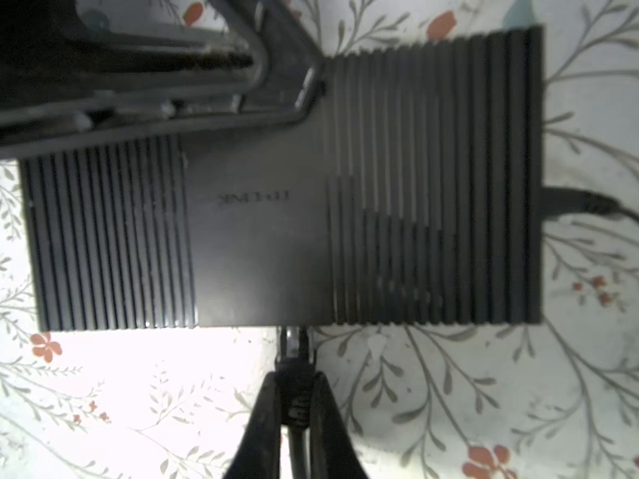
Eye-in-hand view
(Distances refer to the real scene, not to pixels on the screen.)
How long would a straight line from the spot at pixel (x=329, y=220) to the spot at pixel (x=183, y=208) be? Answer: 43 millimeters
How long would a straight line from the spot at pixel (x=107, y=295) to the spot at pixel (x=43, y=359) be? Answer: 69 millimeters
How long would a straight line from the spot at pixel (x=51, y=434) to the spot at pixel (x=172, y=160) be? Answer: 131 millimeters
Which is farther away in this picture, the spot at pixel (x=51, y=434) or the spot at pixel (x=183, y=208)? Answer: the spot at pixel (x=51, y=434)
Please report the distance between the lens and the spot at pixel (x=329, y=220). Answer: 73 millimeters
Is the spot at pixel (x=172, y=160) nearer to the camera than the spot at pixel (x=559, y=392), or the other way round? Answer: the spot at pixel (x=172, y=160)
